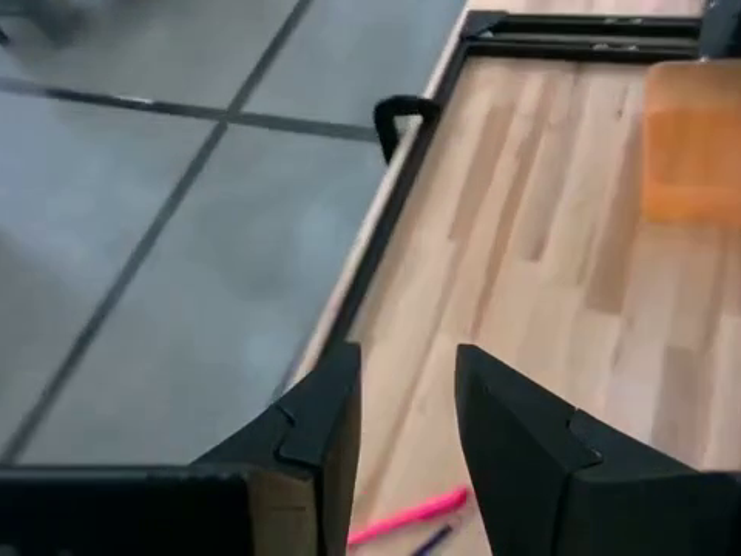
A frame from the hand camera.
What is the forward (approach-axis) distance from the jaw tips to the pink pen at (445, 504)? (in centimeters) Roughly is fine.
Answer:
27
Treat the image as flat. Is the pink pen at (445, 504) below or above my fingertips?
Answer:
below
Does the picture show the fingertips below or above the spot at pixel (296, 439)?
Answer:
above
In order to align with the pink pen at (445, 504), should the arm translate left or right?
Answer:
right
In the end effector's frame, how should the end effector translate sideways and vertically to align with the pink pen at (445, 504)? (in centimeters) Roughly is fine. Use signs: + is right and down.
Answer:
6, 30
